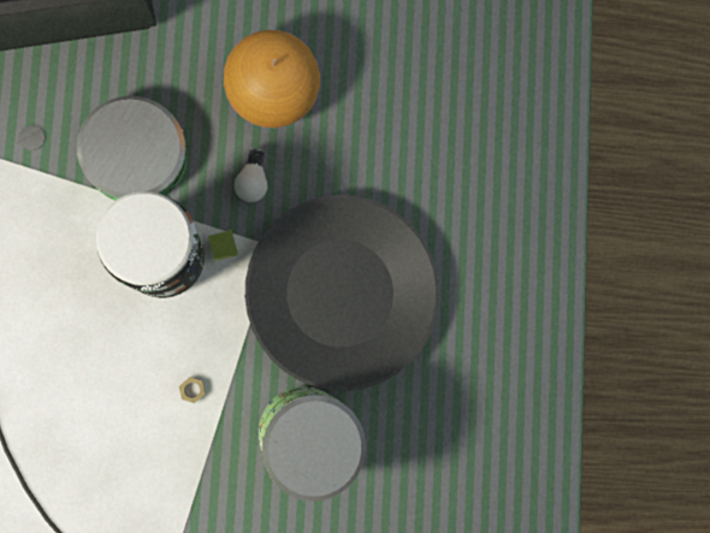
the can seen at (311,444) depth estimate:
22.4 inches.
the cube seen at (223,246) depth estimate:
26.0 inches.
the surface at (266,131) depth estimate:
27.4 inches.
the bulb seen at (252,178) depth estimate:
26.1 inches.
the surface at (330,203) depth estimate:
26.7 inches.
